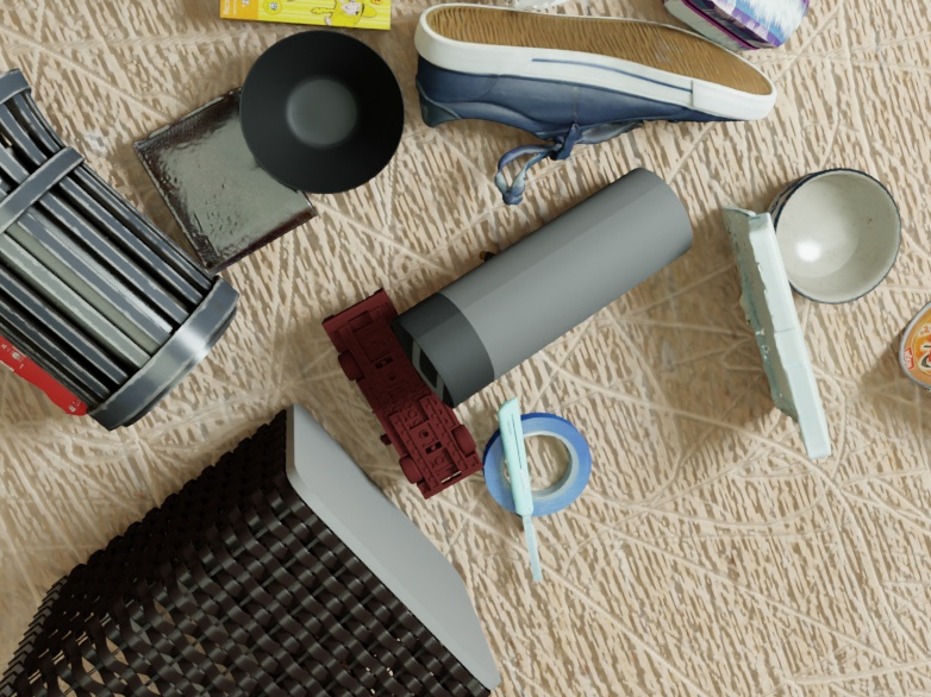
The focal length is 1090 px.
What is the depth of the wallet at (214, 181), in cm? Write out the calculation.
Opposite edges: (185, 115), (264, 246)
Real size across the view ≈ 12.1 cm
Size in the image = √((264 − 185)² + (246 − 115)²) = 153 px
Depth = focal length × real size ÷ size in the image = 1090 × 12.1 ÷ 153 = 86.2 cm
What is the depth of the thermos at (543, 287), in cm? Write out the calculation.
Opposite edges: (414, 368), (678, 196)
Real size across the view ≈ 24.8 cm
Size in the image = √((678 − 414)² + (368 − 196)²) = 315 px
Depth = focal length × real size ÷ size in the image = 1090 × 24.8 ÷ 315 = 85.8 cm
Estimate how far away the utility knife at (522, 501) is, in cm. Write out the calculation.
Opposite edges: (509, 399), (534, 581)
Real size across the view ≈ 15.8 cm
Size in the image = √((534 − 509)² + (581 − 399)²) = 184 px
Depth = focal length × real size ÷ size in the image = 1090 × 15.8 ÷ 184 = 93.6 cm
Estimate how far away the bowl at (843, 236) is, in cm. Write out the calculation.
Opposite edges: (835, 169), (835, 304)
Real size across the view ≈ 11.6 cm
Size in the image = 304 − 169 = 135 px
Depth = focal length × real size ÷ size in the image = 1090 × 11.6 ÷ 135 = 93.7 cm
